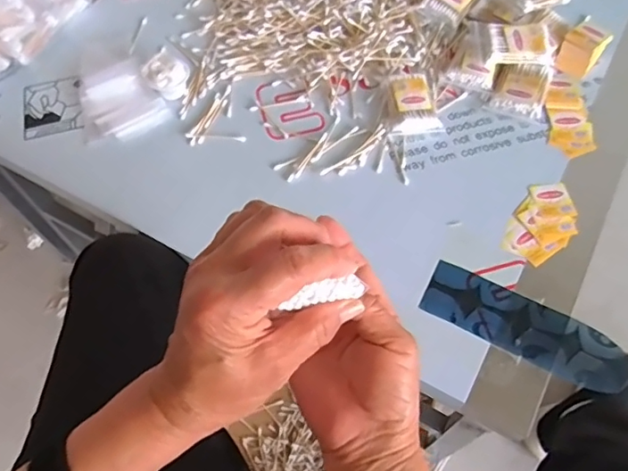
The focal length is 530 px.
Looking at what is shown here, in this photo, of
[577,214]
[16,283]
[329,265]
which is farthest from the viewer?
[16,283]

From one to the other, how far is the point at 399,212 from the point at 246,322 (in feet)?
1.171

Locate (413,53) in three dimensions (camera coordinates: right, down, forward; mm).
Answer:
(125, -229, 667)

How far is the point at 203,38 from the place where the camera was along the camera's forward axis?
70.6cm

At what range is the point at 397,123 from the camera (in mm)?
611

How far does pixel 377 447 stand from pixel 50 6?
0.645 m

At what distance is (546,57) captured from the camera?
2.091 ft

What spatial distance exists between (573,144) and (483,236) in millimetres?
168

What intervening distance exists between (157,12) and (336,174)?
0.369 metres

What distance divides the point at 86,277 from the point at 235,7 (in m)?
0.427

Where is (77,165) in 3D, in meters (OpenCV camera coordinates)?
(-0.276, -0.082, 0.619)

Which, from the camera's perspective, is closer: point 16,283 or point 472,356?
point 472,356

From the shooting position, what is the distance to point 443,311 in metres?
0.520

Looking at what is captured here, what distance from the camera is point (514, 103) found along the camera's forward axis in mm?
624

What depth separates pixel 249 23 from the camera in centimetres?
70.5

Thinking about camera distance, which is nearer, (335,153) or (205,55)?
(335,153)

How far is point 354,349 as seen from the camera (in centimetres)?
33.8

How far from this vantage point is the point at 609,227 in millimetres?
1068

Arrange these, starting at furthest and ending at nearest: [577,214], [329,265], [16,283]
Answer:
1. [16,283]
2. [577,214]
3. [329,265]

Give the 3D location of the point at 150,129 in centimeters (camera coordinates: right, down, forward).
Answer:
(-19.4, -12.5, 62.9)

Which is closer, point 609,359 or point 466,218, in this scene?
point 609,359

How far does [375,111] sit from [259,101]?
14.3cm

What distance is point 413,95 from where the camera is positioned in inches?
24.47
